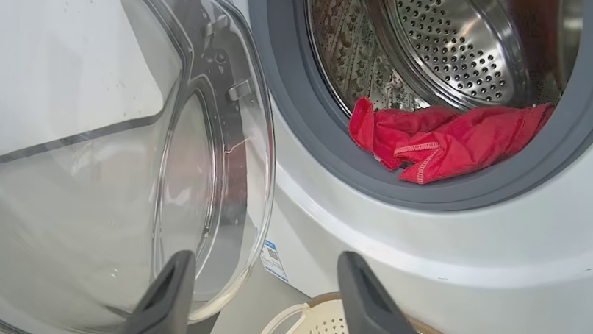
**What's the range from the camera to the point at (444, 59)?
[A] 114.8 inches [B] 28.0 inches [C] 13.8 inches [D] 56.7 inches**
B

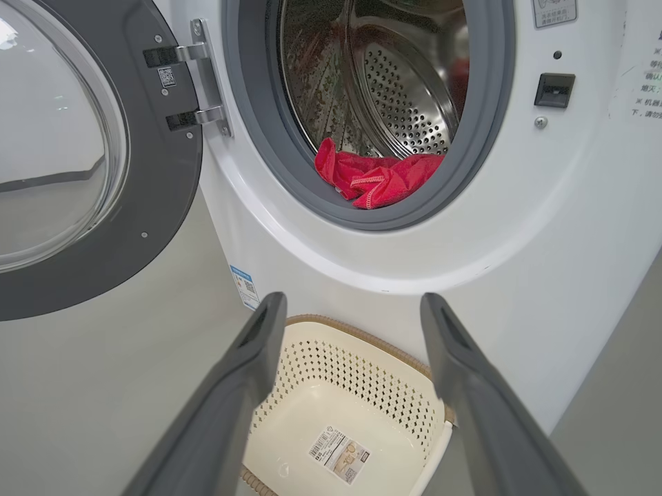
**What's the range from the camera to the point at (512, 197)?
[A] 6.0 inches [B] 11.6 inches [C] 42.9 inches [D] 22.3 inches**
B

